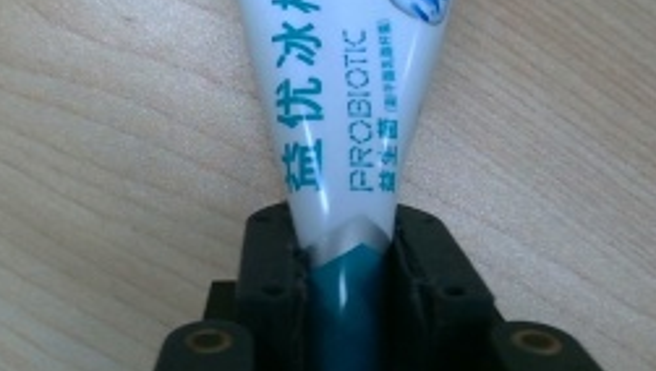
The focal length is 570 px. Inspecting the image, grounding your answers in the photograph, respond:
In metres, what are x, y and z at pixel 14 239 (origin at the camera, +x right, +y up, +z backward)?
(-0.065, -0.011, -0.113)

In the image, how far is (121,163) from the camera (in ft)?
0.379

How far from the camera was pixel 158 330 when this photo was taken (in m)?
0.114

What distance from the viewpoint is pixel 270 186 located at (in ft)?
0.385

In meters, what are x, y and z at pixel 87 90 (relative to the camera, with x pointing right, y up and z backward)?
(-0.050, 0.020, -0.116)

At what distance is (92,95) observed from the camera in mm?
116

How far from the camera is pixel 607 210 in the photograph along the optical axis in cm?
12.1

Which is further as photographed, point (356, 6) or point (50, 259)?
point (50, 259)

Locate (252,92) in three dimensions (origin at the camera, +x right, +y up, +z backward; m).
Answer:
(-0.016, 0.019, -0.118)

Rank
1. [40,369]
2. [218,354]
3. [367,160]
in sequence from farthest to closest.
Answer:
[40,369], [367,160], [218,354]

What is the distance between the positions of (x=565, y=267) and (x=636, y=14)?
0.179 feet

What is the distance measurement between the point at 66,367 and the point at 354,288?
6.8cm

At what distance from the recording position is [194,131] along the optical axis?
117mm

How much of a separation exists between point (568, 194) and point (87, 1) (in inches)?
4.24

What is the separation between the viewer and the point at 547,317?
0.119 metres

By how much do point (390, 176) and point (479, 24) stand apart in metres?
0.051

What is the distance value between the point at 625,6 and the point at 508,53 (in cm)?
2.6

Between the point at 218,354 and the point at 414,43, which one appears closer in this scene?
the point at 218,354

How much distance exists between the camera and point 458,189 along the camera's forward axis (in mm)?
120

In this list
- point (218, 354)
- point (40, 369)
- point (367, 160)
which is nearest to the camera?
point (218, 354)

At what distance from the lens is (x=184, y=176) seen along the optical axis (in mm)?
116

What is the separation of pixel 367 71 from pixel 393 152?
0.013 meters

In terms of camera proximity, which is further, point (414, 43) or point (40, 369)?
point (40, 369)
